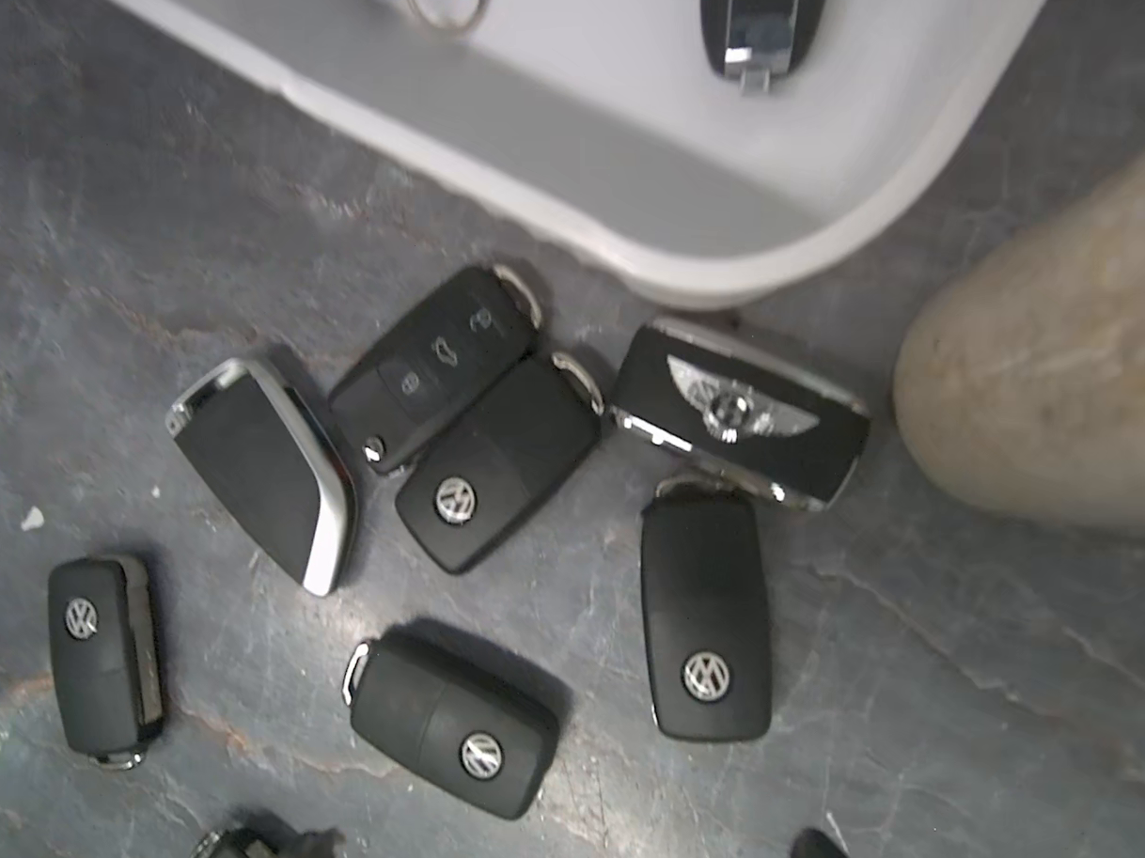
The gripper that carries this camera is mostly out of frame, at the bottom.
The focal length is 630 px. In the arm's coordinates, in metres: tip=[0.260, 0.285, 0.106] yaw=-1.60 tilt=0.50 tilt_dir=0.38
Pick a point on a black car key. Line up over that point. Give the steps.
Black car key: at (448, 722)
Where the gripper would land: (634, 662)
Error right in the picture ≈ -0.053 m
Error up in the picture ≈ -0.016 m
Picture right, in the arm's axes = (cos(yaw), sin(yaw)) = (cos(-1.60), sin(-1.60)) = (-0.029, -1.000)
Picture up, in the arm's axes = (-sin(yaw), cos(yaw)) = (1.000, -0.029)
Move = error right · picture right + error up · picture up = -0.053 · (-0.029, -1.000) + (-0.016) · (1.000, -0.029) = (-0.014, 0.053) m
Target = tip + move = (0.260, 0.285) + (-0.014, 0.053) = (0.246, 0.338) m
Distance to move = √((-0.014)² + 0.053²) = 0.055 m
Lined up before the move (within 0.02 m)? 0.055 ≥ 0.02, so no
